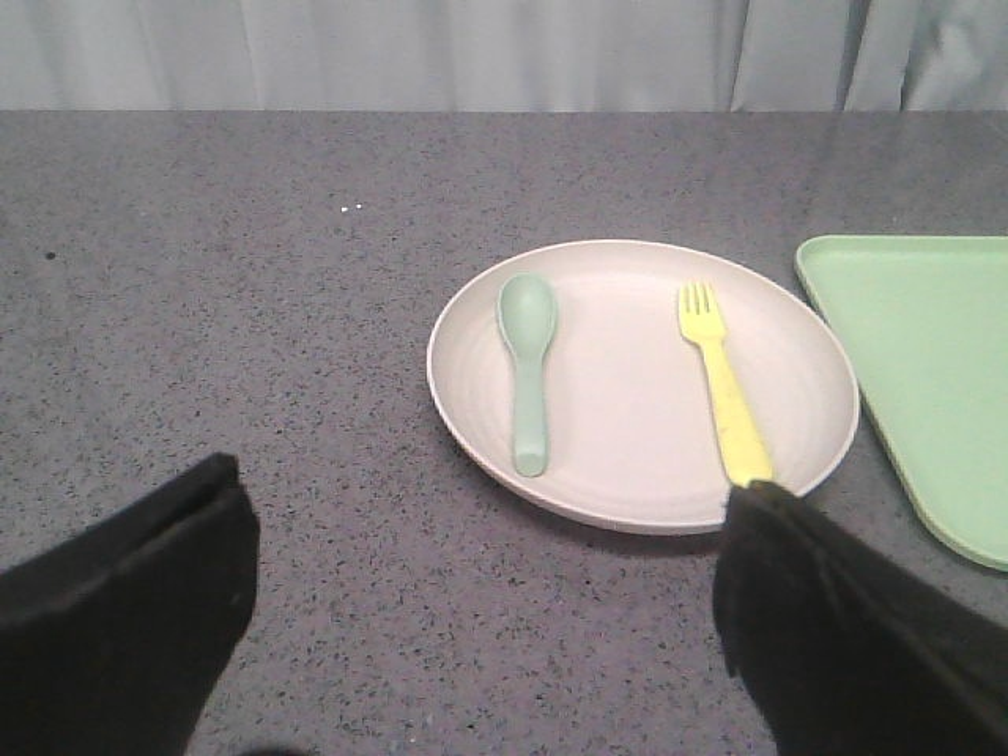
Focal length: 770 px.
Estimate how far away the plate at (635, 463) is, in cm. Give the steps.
True size ≈ 21.8 cm
Edges: (429, 386), (856, 386)
Size in the image = 856 − 429 = 427 px
Depth = focal length × true size ÷ size in the image = 770 × 21.8 ÷ 427 = 39.3 cm
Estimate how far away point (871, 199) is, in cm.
60.2
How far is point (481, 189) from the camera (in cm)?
61.4
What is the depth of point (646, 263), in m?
0.50
